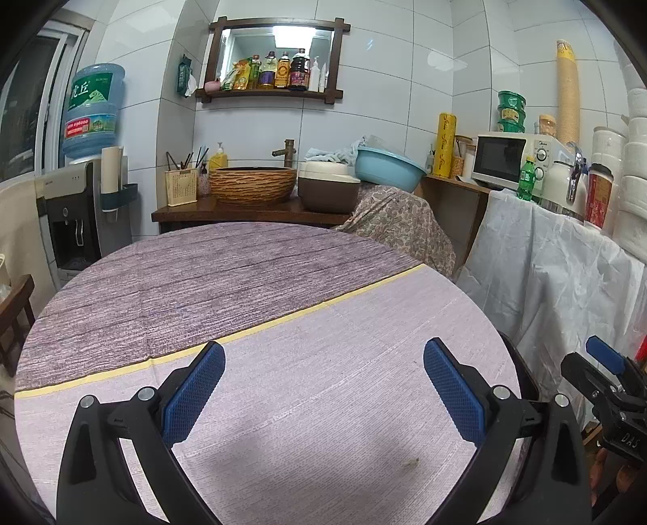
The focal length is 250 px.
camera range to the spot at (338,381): 236 mm
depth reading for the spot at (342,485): 135 mm
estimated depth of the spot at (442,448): 162 mm
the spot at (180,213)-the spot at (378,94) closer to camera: The spot at (180,213)
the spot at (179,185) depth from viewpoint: 891 mm
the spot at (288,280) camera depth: 414 mm
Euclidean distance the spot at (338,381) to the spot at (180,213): 893 mm
